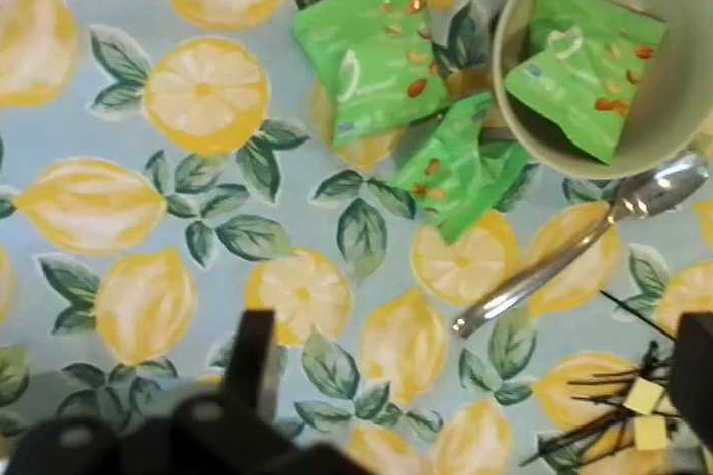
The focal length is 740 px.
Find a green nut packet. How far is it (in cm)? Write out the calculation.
Position in the image: (595, 39)
Edge pixels: (531, 48), (634, 93)
Span in the image = sqrt((634 - 531)^2 + (93 - 48)^2) = 112 px
Real span: about 7.3 cm
Depth = focal length * real span / span in the image = 740 * 7.3 / 112 = 48.2 cm
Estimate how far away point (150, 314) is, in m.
0.528
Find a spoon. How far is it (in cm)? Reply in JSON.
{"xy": [653, 191], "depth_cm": 51.2}
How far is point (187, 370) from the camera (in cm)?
54.3
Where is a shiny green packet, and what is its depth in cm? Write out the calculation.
Position in the image: (361, 32)
Edge pixels: (317, 76), (430, 37)
Span in the image = sqrt((430 - 317)^2 + (76 - 37)^2) = 120 px
Real span: about 7.6 cm
Depth = focal length * real span / span in the image = 740 * 7.6 / 120 = 46.9 cm
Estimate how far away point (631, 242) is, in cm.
54.0
